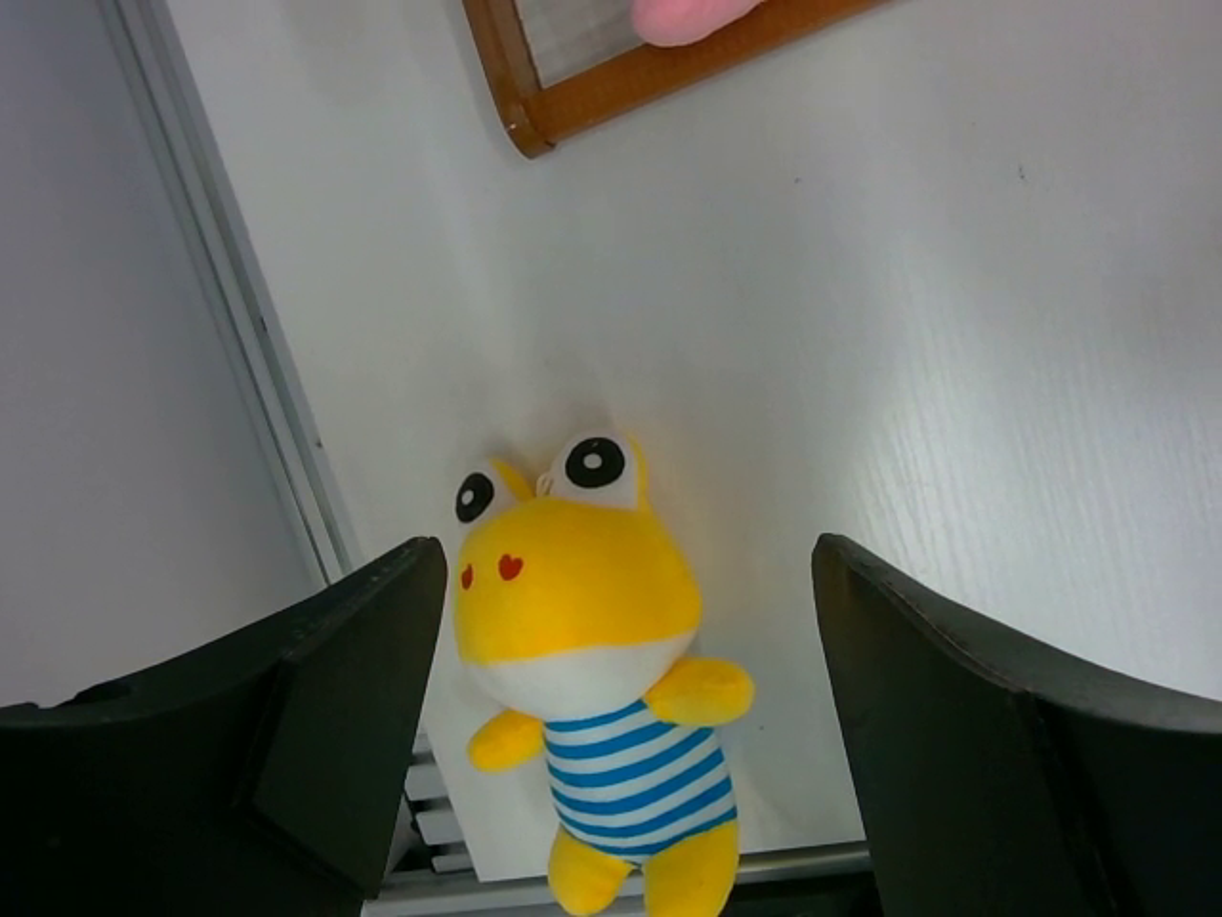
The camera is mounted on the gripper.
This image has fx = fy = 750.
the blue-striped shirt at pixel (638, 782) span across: 7.7 centimeters
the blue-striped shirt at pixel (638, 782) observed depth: 29.8 centimeters
